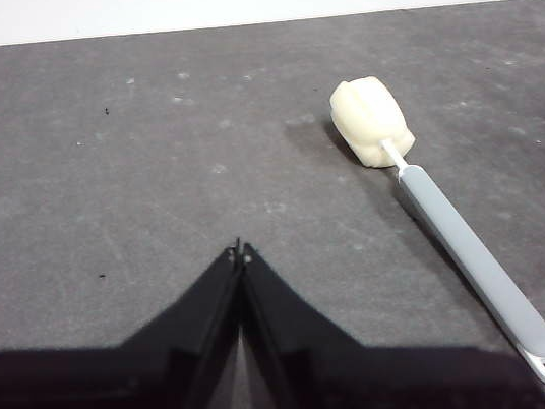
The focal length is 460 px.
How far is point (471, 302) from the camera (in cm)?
26.6
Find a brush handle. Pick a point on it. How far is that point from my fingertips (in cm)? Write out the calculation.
Where the fingertips would meet: at (239, 258), depth ≈ 13.3 cm
Brush handle: at (524, 325), depth ≈ 23.8 cm
Ahead = object depth - fingertip depth = 23.8 - 13.3 = 10.5 cm
Right of the fingertips ≈ 14.6 cm
Down from the fingertips ≈ 5.5 cm
Distance = √(ahead² + right² + down²) = √(10.5² + 14.6² + 5.5²) = 18.8 cm
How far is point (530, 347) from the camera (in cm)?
23.1
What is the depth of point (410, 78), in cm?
54.6
